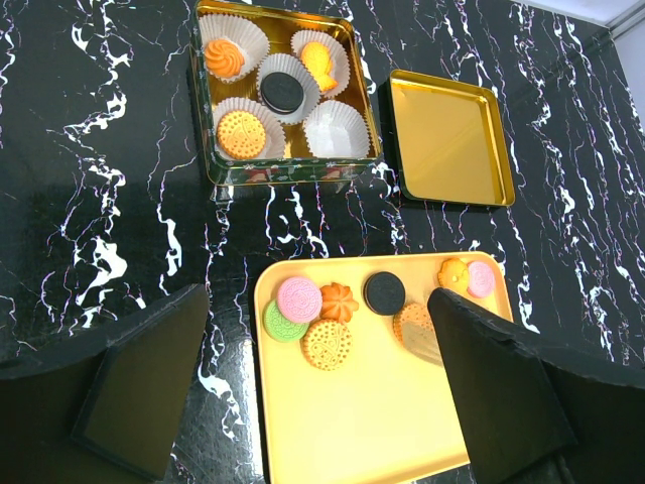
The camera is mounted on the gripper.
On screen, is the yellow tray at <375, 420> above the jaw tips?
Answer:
No.
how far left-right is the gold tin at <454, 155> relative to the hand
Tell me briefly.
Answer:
I'd say 17.1 centimetres right.
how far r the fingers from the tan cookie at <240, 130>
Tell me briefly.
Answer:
About 28.2 centimetres from the tan cookie at <240, 130>.
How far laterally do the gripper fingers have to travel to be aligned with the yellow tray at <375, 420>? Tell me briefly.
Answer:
5.2 centimetres right, roughly.
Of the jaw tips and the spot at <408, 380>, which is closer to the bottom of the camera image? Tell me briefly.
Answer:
The spot at <408, 380> is closer to the bottom edge than the jaw tips.
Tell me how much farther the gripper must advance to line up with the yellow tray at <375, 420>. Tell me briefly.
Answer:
That'd be 3.7 centimetres.
